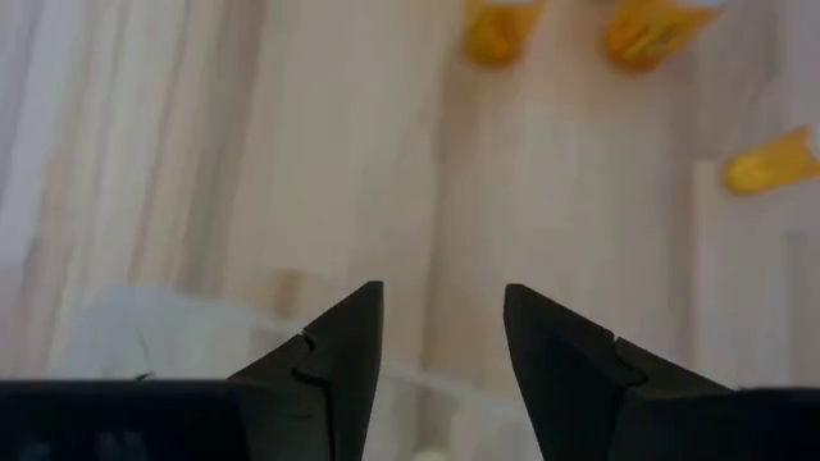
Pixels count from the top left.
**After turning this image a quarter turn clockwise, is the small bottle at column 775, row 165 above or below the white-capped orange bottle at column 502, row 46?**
Below

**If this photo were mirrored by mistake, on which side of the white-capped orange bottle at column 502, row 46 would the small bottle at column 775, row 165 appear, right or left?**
Left

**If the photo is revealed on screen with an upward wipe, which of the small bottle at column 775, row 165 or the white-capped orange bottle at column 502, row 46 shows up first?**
The small bottle

